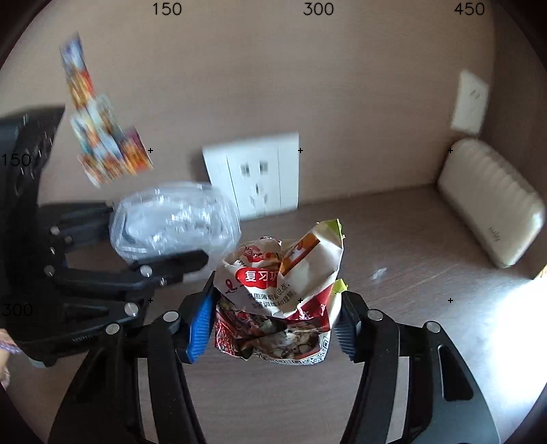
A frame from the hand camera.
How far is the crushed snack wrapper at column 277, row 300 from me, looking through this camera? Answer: approx. 7.5 centimetres
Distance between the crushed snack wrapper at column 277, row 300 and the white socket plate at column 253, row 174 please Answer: approx. 13.8 centimetres
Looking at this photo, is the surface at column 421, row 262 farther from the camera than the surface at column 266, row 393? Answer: yes
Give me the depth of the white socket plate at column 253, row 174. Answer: approx. 18.9 centimetres
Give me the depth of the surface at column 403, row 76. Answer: approx. 13.7 centimetres
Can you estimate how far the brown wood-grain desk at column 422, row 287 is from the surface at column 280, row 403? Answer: approx. 15.2 centimetres
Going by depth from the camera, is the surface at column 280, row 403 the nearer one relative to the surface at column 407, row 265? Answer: yes
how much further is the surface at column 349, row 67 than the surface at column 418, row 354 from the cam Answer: approx. 8.3 centimetres
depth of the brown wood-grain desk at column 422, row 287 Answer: approx. 15.0 centimetres
